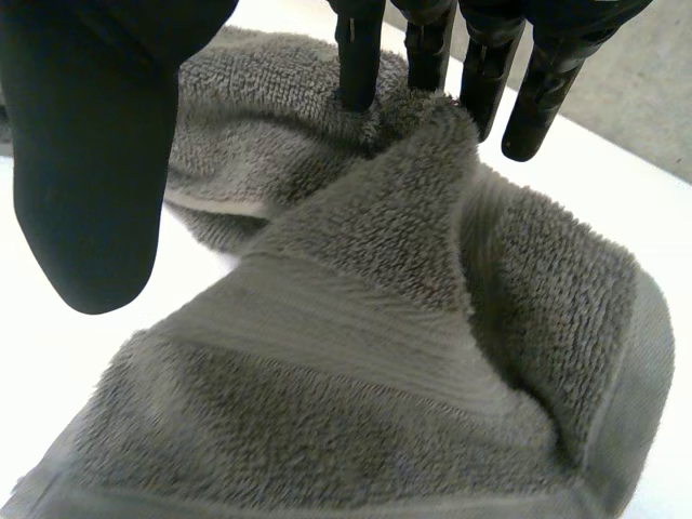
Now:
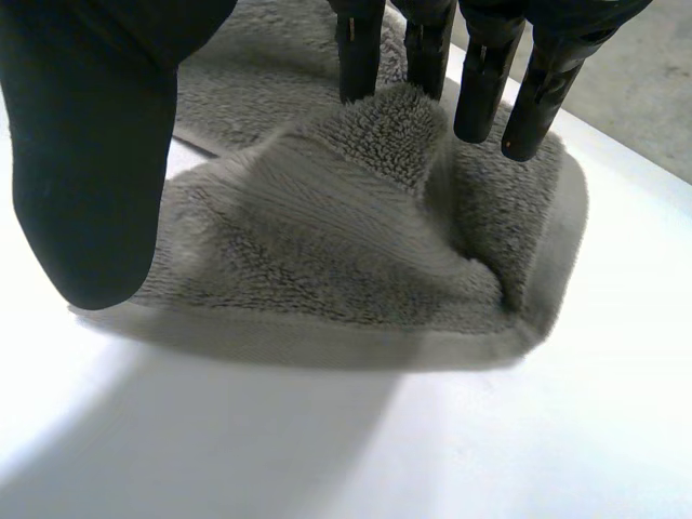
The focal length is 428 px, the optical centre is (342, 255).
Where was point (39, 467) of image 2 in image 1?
out of view
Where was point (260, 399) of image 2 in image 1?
out of view
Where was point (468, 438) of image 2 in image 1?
out of view
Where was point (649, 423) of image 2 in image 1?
out of view
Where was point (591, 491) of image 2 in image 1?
out of view
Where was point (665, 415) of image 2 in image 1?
out of view
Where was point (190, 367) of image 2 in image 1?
out of view
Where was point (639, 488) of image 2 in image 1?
out of view
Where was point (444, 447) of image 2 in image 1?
out of view
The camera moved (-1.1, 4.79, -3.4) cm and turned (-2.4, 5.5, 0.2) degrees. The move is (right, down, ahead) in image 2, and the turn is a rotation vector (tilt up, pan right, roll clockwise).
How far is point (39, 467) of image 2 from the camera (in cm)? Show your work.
Same point in image 1: out of view, so can't triangulate
Estimated depth ~ 11.7 cm
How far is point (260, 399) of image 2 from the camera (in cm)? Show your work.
Same point in image 1: out of view, so can't triangulate
Estimated depth ~ 15.0 cm
